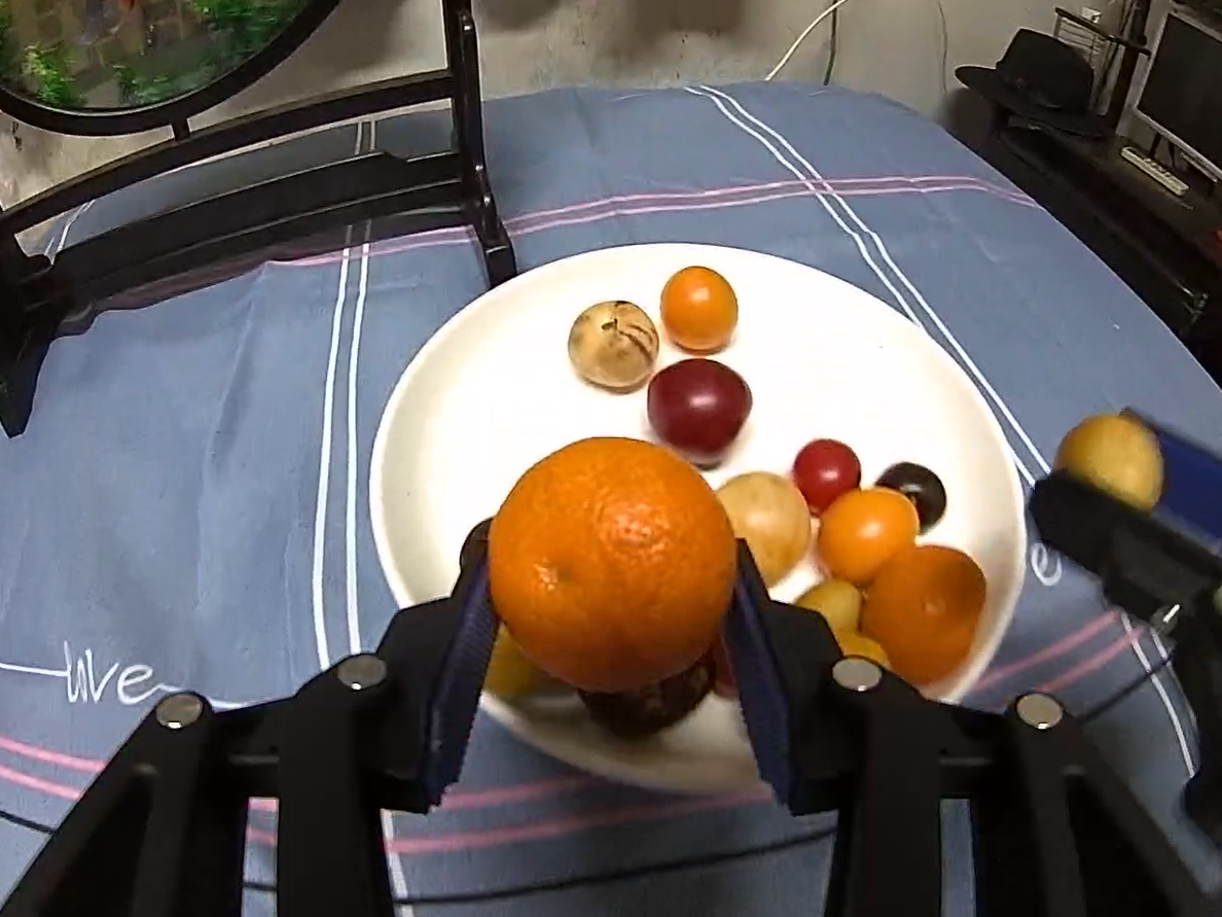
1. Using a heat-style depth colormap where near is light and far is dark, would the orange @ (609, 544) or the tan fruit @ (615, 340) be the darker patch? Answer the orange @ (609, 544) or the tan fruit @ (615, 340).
The tan fruit.
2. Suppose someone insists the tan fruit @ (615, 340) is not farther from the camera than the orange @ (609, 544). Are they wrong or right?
Wrong.
